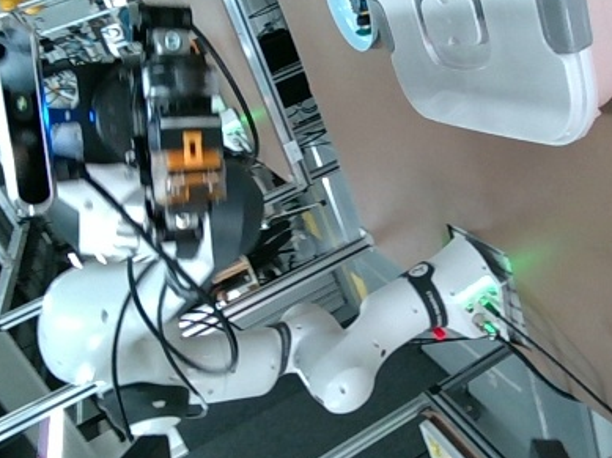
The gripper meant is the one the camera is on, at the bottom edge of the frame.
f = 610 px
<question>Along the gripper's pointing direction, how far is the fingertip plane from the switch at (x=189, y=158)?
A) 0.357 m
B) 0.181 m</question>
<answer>B) 0.181 m</answer>
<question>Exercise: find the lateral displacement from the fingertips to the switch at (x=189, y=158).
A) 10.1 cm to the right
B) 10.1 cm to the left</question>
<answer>B) 10.1 cm to the left</answer>
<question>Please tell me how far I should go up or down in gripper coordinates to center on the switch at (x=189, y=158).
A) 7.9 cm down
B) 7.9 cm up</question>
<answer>B) 7.9 cm up</answer>
